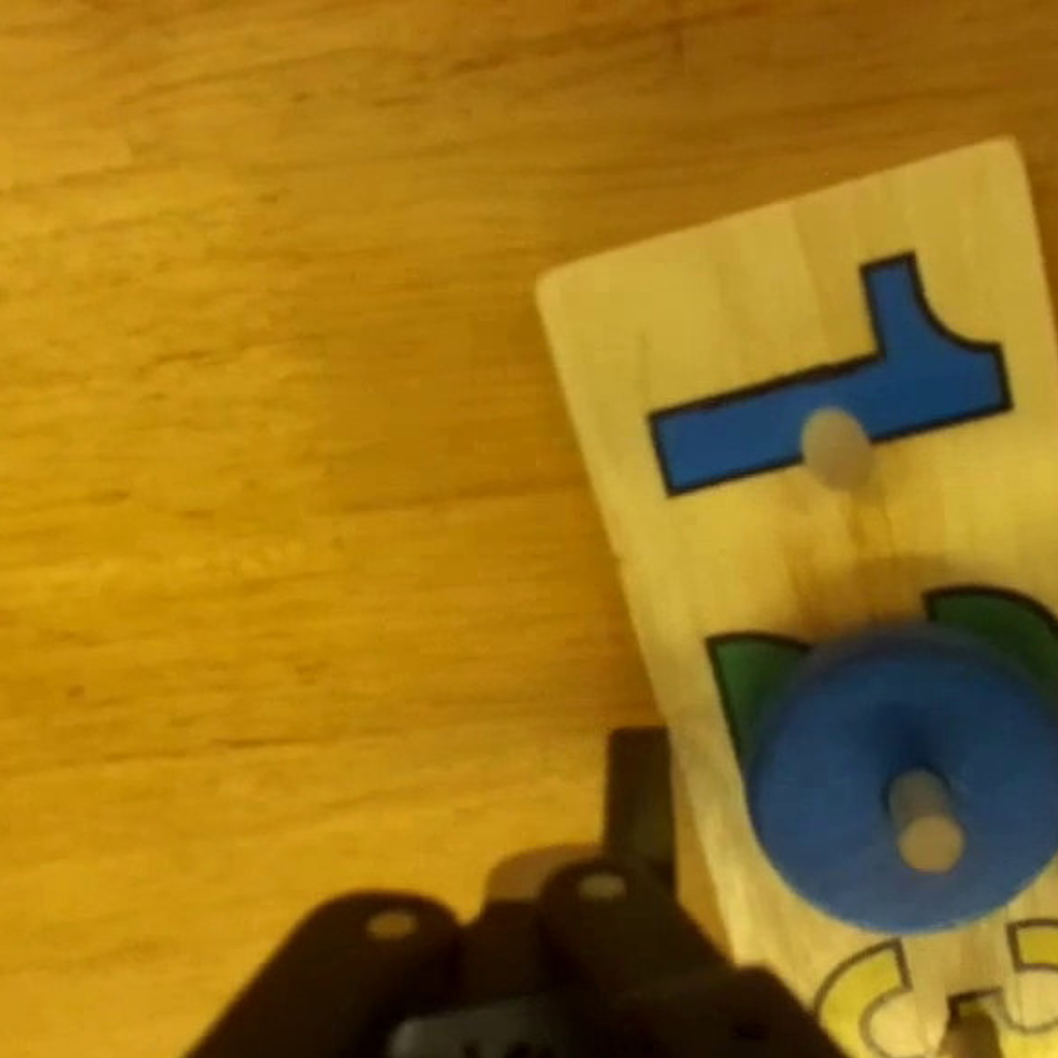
- Length of the straight line joining the pale wooden board at x=705, y=312 and the blue disc at x=909, y=699?
A. 0.023 metres B. 0.050 metres
- B.
- The blue disc width?
A. 0.037 metres B. 0.020 metres
- A.
